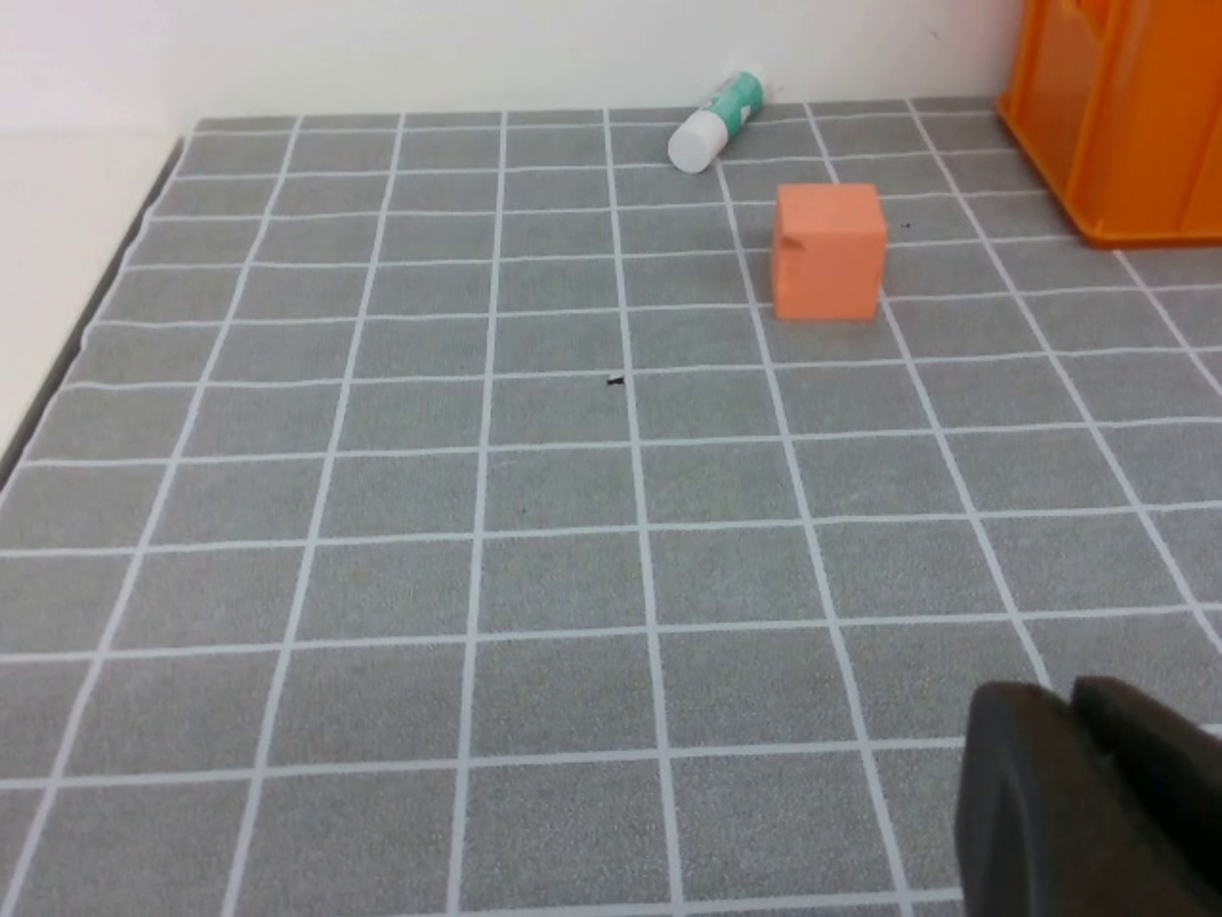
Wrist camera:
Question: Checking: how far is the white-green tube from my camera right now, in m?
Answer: 0.529m.

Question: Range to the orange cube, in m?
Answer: 0.412m.

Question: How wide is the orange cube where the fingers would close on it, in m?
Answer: 0.040m.

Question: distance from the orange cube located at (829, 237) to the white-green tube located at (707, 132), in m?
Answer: 0.141m.

